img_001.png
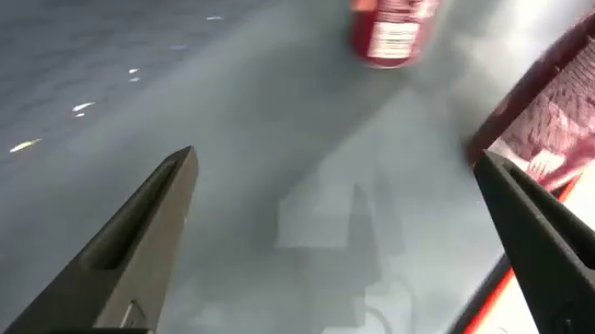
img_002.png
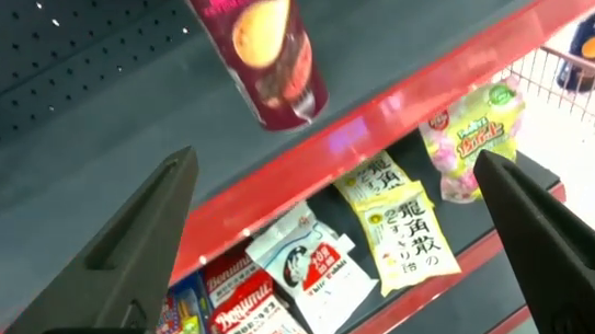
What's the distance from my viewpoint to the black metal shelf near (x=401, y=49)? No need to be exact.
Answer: 313 mm
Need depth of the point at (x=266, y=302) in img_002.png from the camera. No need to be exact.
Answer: 608 mm
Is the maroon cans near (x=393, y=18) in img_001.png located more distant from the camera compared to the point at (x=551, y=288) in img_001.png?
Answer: yes
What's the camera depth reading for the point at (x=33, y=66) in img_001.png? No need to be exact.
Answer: 237 mm
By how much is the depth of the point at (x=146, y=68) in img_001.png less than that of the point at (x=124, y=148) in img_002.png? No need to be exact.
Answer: 79 mm
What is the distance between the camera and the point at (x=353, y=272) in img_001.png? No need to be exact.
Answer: 231 mm
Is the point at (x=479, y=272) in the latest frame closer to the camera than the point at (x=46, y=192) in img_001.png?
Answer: no
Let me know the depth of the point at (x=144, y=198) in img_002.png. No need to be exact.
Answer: 99 mm
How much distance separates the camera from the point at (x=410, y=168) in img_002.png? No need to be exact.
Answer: 730 mm
